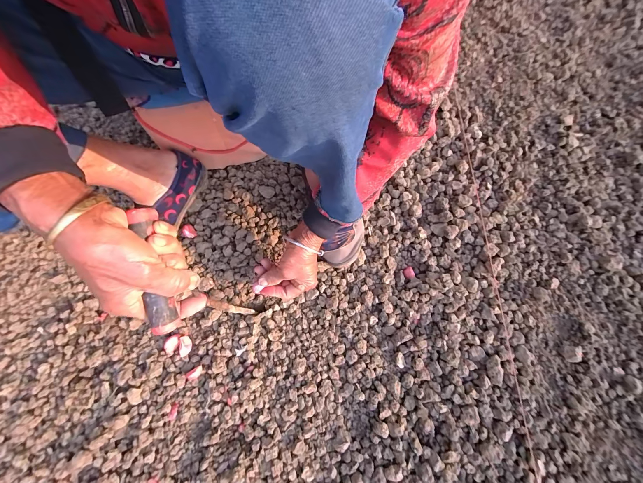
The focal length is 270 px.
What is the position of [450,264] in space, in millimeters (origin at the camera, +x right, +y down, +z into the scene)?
(233, 42, 496)

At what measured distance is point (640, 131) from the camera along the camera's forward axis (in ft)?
1.95

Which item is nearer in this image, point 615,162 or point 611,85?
point 615,162

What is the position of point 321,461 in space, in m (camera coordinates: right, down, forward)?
(0.000, 0.333, 0.417)

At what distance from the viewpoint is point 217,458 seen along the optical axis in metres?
0.41

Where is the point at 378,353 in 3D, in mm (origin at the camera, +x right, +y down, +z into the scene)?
(95, 185, 456)

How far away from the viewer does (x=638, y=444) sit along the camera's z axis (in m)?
0.41

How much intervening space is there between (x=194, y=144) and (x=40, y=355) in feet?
1.47

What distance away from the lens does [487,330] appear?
0.47 meters

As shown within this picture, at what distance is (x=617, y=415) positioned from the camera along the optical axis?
1.410ft

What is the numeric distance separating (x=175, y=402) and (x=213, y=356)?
0.09 meters

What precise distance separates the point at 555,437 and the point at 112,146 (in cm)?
78.2

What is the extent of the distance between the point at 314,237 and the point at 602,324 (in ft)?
1.71

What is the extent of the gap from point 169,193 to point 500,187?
61.8cm

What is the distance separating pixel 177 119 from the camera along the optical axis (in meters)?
0.45

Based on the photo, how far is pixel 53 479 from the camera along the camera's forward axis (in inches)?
16.10

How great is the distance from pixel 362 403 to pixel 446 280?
0.810ft

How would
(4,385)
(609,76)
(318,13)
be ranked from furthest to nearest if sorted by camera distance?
(609,76)
(4,385)
(318,13)

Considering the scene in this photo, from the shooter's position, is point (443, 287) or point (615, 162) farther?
point (615, 162)

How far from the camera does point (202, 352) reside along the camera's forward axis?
46.0 cm

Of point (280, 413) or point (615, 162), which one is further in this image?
point (615, 162)

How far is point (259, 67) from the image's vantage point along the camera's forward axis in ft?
0.36

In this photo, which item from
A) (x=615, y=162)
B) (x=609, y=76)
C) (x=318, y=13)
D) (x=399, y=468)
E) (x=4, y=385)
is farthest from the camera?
(x=609, y=76)
